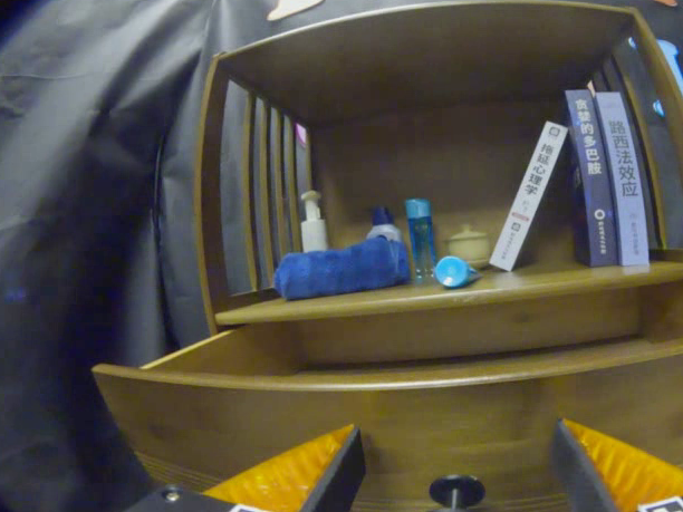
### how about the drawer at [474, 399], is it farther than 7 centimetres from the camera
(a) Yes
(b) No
(a)

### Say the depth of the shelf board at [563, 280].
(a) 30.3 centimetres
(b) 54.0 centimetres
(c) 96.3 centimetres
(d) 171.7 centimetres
(a)

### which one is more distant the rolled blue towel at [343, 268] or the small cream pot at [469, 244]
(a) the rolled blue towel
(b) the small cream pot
(b)

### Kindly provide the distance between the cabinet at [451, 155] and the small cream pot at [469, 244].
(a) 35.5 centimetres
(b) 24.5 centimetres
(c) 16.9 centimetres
(b)

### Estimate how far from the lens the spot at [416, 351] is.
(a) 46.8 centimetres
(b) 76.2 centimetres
(a)

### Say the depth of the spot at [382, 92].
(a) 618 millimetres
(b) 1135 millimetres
(a)

